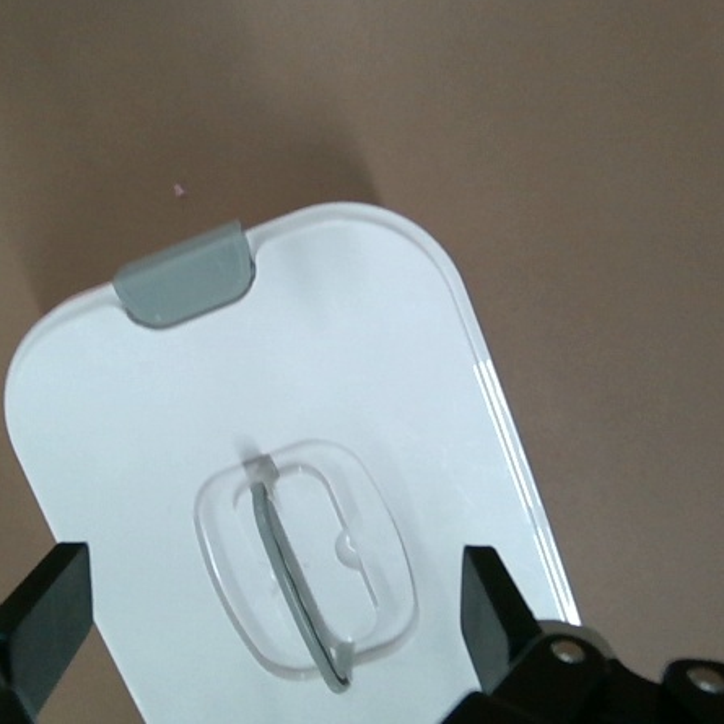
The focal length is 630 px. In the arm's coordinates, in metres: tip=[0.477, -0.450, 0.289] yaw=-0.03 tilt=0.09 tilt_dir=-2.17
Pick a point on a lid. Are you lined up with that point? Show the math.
Lid: pixel (269, 430)
Spot straight below the gripper: (308, 424)
Offset right in the picture ≈ -0.019 m
Offset up in the picture ≈ -0.004 m
Picture right, in the arm's axes = (cos(yaw), sin(yaw)) = (cos(-0.03), sin(-0.03)) = (1.000, -0.030)
Picture up, in the arm's axes = (-sin(yaw), cos(yaw)) = (0.030, 1.000)
Move = offset right × picture right + offset up × picture up = -0.019 × (1.000, -0.030) + (-0.004) × (0.030, 1.000) = (-0.019, -0.003) m
Target = tip + move = (0.477, -0.450) + (-0.019, -0.003) = (0.458, -0.453) m
Distance to move = √((-0.019)² + (-0.003)²) = 0.019 m
Lined up (within 0.02 m)? 0.019 < 0.02, so yes
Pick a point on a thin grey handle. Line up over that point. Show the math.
Thin grey handle: pixel (334, 654)
Spot straight below the gripper: (308, 424)
Offset right in the picture ≈ 0.011 m
Offset up in the picture ≈ -0.119 m
Picture right, in the arm's axes = (cos(yaw), sin(yaw)) = (cos(-0.03), sin(-0.03)) = (1.000, -0.030)
Picture up, in the arm's axes = (-sin(yaw), cos(yaw)) = (0.030, 1.000)
Move = offset right × picture right + offset up × picture up = 0.011 × (1.000, -0.030) + (-0.119) × (0.030, 1.000) = (0.007, -0.119) m
Target = tip + move = (0.477, -0.450) + (0.007, -0.119) = (0.484, -0.569) m
Distance to move = √(0.007² + (-0.119)²) = 0.119 m
Lined up already (within 0.02 m)? 0.119 ≥ 0.02, so no
